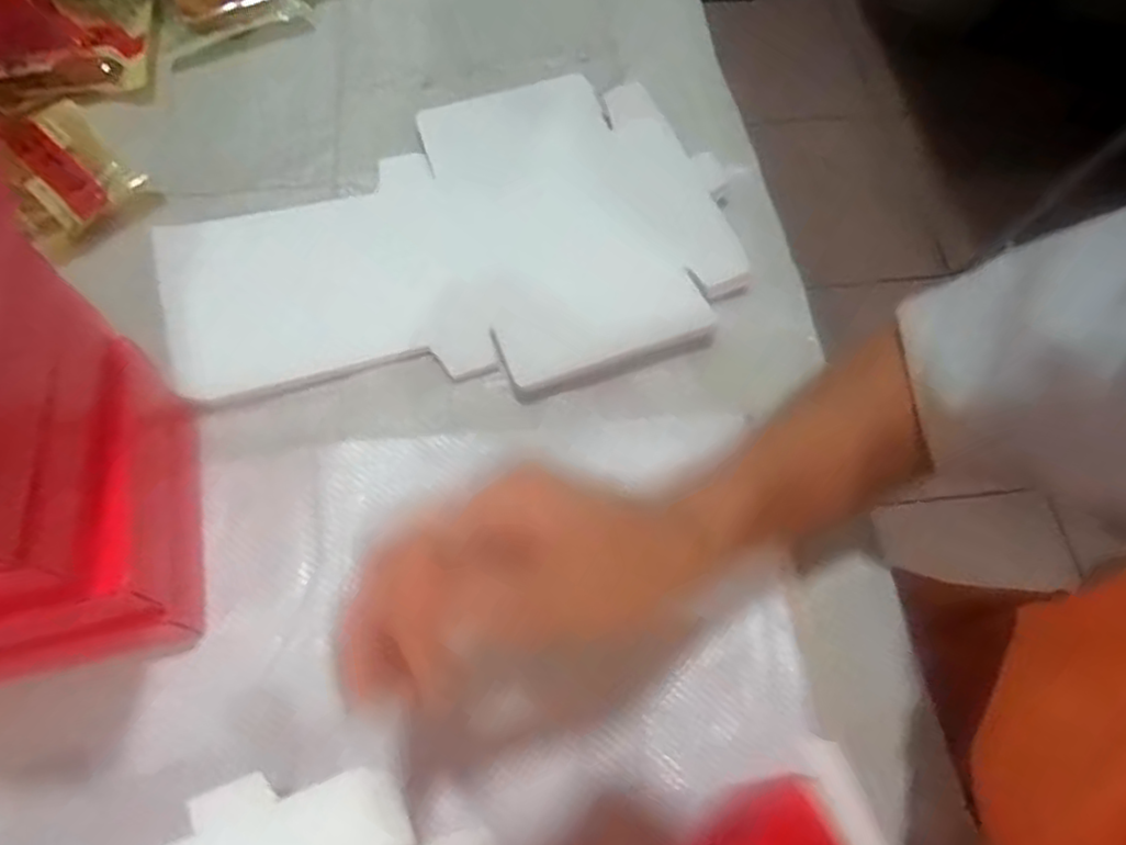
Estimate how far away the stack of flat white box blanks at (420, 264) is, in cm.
46.8
